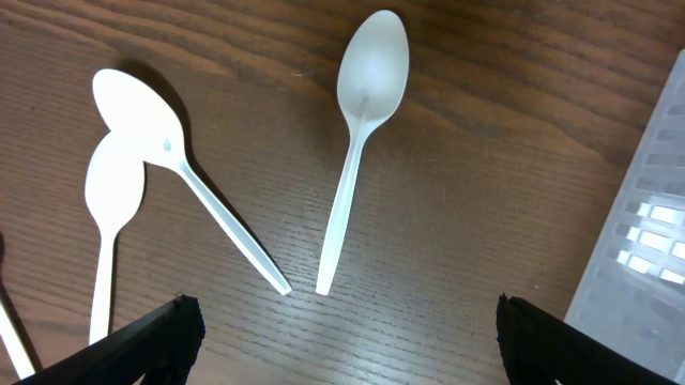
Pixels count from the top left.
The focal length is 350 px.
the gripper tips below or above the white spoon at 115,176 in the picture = Below
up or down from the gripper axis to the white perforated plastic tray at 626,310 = Down
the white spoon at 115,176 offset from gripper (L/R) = Left 14.4 cm
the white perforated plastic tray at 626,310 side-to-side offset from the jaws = Right 14.3 cm
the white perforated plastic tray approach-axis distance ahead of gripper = 6.0 cm
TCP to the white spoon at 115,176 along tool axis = 12.7 cm
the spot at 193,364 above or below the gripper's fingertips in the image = Below
